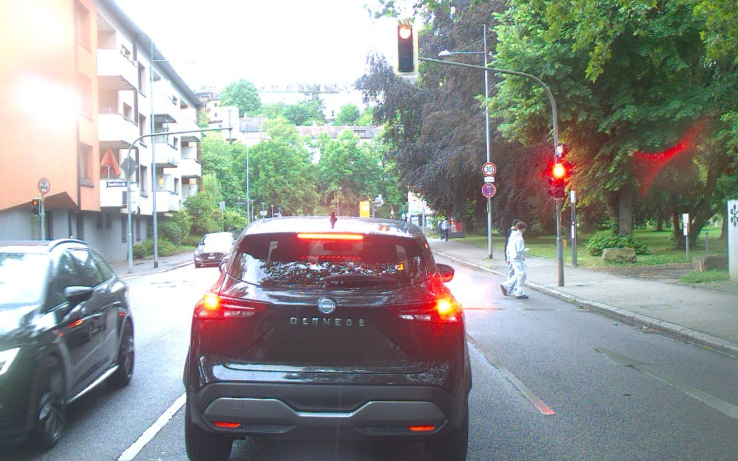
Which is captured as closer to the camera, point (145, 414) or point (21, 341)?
point (21, 341)

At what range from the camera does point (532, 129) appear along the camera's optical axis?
113 ft

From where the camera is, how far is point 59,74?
33362 mm

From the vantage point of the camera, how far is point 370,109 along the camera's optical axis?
64.7m

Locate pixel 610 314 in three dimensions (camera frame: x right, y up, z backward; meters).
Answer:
(4.61, -1.52, -16.74)

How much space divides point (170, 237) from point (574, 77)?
28.0 metres

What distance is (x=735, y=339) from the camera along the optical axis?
12071 millimetres

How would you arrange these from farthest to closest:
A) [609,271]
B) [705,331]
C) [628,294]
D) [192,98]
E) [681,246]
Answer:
[192,98]
[681,246]
[609,271]
[628,294]
[705,331]

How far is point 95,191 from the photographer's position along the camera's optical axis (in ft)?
124

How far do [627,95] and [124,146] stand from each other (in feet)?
75.8

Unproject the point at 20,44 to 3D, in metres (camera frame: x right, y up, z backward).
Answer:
(-13.14, 6.70, -33.21)

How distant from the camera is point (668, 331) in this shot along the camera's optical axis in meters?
14.0

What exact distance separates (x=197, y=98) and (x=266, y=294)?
225ft

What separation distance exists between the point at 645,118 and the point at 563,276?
8.85 metres

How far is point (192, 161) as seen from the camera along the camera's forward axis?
6536 centimetres

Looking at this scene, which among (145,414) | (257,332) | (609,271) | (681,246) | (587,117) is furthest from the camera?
(681,246)

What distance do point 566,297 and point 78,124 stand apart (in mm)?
22567

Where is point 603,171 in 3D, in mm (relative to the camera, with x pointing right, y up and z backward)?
(9109, 2206, -34177)

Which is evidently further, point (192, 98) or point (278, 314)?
point (192, 98)

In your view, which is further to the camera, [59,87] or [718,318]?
[59,87]

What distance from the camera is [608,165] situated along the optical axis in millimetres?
35154

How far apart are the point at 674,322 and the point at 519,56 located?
19.8m

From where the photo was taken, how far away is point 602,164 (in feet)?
111
